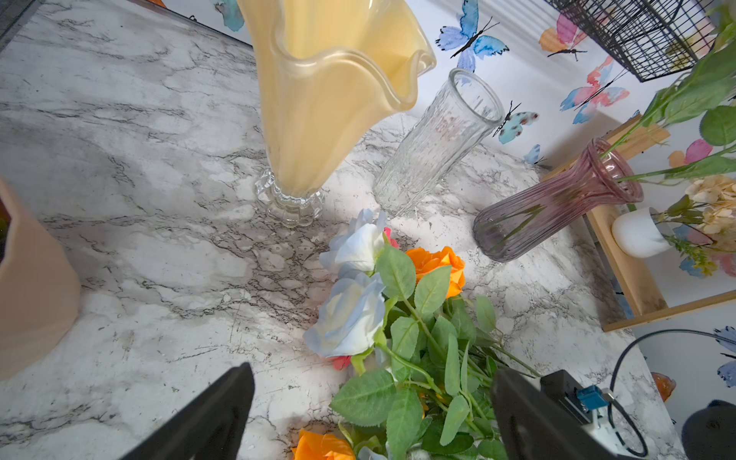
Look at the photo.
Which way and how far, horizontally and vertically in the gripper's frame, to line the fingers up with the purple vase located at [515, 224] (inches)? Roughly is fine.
right: 9 inches; down: 3 inches

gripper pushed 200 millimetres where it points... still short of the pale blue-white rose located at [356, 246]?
no

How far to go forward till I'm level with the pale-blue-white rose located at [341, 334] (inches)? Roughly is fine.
4 inches

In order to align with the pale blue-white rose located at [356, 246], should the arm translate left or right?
left

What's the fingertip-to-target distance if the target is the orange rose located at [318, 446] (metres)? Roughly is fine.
0.18 metres

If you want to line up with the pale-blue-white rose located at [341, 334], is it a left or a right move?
left

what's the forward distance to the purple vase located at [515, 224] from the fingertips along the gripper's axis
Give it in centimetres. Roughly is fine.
31 centimetres

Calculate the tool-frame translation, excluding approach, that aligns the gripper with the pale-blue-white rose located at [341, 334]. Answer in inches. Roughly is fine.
left: 1 inch and down: 3 inches

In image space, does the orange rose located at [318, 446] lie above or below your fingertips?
below

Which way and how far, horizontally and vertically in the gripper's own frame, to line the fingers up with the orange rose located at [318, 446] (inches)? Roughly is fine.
left: 2 inches; down: 6 inches

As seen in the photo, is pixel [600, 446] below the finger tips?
yes

